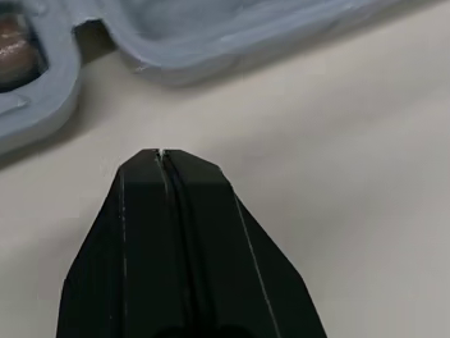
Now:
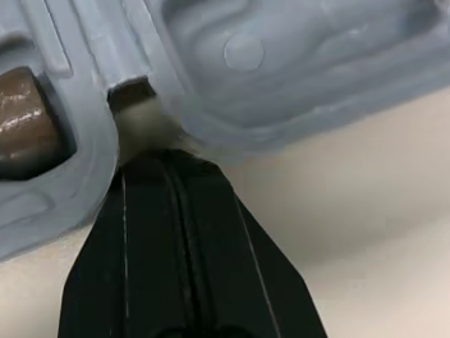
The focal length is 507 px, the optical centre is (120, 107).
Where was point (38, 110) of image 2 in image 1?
moved
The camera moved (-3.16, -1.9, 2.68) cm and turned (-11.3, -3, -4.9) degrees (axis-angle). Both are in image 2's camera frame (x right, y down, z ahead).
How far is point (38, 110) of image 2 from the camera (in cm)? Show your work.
Match in image 1: it moved, so can't triangulate
Estimated depth ≈ 9.0 cm
